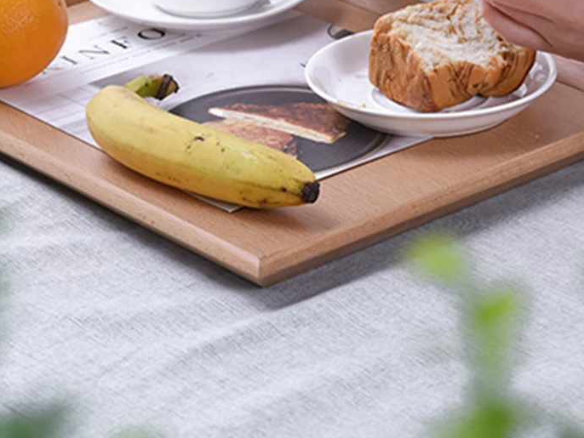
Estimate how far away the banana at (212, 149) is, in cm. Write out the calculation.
Opposite edges: (86, 110), (311, 204)
Actual span: about 13.9 cm
Apparent span = sqrt((311 - 86)^2 + (204 - 110)^2) = 244 px
Focal length: about 2860 px
Distance = focal length * actual span / apparent span = 2860 * 13.9 / 244 = 162.9 cm
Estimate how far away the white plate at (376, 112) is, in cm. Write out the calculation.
Opposite edges: (306, 63), (546, 91)
Actual span: about 14.7 cm
Apparent span = sqrt((546 - 306)^2 + (91 - 63)^2) = 242 px
Distance = focal length * actual span / apparent span = 2860 * 14.7 / 242 = 173.7 cm
